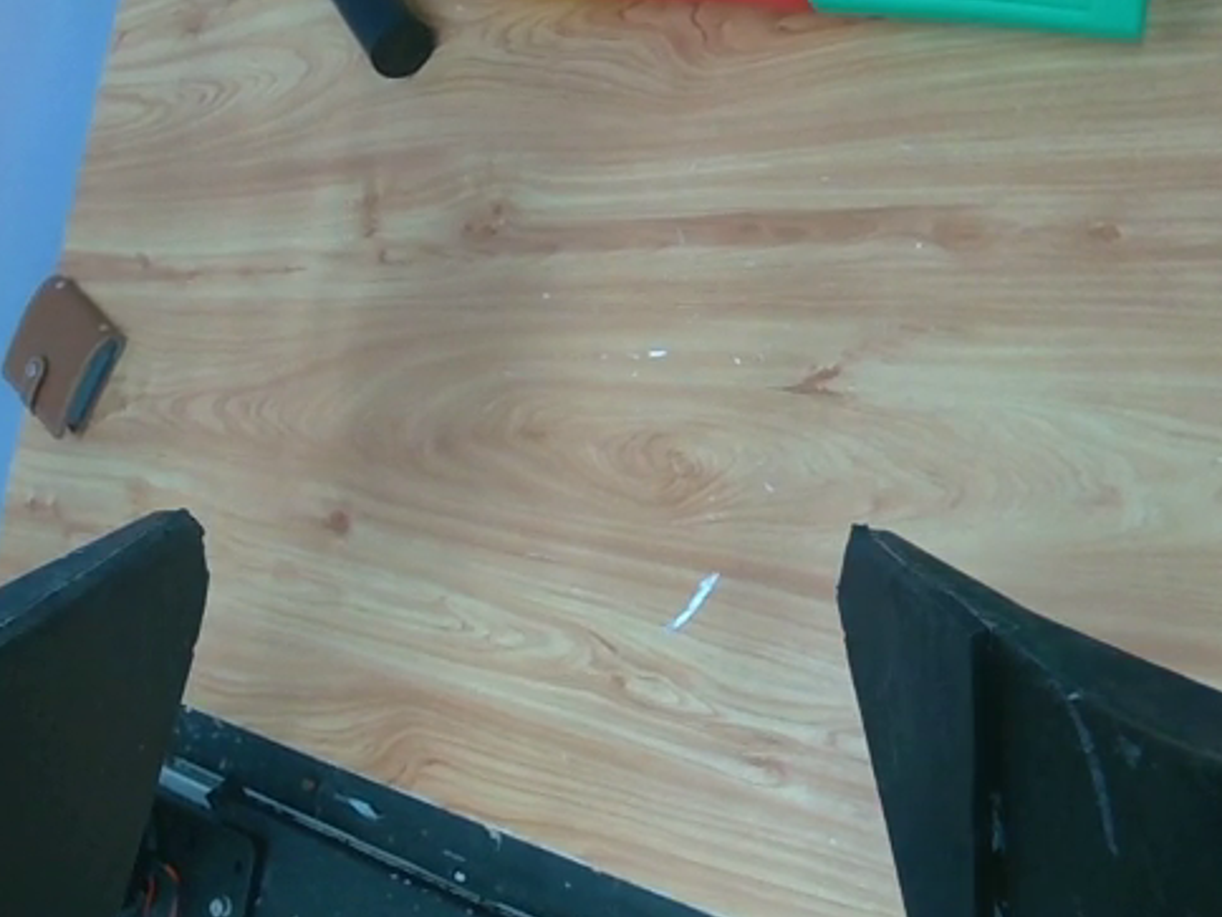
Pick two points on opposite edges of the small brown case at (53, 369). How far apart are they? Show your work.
Real span ≈ 8.5 cm
Edge pixels: (34, 412), (88, 298)
Span in the image = √((88 - 34)² + (412 - 298)²) = 126 px
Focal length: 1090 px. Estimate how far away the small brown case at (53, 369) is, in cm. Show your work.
Depth = focal length · real span / span in the image = 1090 · 8.5 / 126 = 73.5 cm
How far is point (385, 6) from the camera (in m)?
0.573
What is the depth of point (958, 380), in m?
0.385
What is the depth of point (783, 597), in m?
0.408
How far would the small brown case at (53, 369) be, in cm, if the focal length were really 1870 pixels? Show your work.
Depth = focal length · real span / span in the image = 1870 · 8.5 / 126 = 126.2 cm
